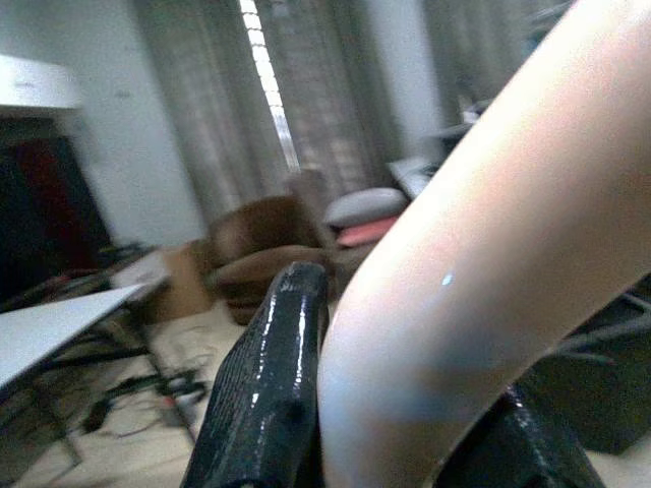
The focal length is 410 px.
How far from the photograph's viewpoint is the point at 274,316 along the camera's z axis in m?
0.068

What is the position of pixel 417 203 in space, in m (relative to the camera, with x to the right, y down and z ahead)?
(0.014, -0.006, 0.064)

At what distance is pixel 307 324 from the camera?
6.7 cm

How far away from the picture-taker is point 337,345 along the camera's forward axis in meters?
0.060

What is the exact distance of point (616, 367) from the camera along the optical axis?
91.4cm

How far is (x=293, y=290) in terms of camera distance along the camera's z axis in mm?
75

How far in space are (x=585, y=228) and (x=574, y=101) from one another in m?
0.016

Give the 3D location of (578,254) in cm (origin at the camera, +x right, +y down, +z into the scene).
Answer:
(3.2, 0.2, 5.2)

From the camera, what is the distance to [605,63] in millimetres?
51

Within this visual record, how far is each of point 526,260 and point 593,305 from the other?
1.4cm

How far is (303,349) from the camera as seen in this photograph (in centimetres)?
6.2

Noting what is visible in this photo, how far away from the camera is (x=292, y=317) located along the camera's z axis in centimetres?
6.8

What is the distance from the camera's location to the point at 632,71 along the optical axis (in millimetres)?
49

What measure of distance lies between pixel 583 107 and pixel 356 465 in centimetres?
5.6

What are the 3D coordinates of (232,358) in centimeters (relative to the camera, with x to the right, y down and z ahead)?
(-1.5, 1.8, 6.5)

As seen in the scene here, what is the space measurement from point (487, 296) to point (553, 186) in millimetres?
16
